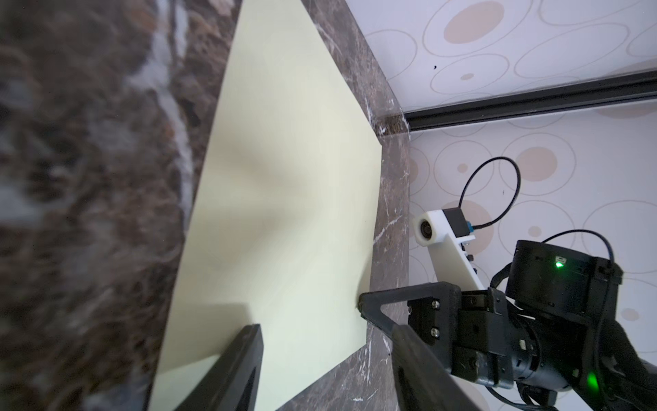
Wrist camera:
Advance the TCP 0.6 inches along its approach direction: would it remain short of the paper at <277, 254>? Format: JSON
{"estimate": true}
How far must I translate sideways so my jaws align with the paper at <277, 254>? Measure in inches. Format: JSON Positive means right.
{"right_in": -0.9}
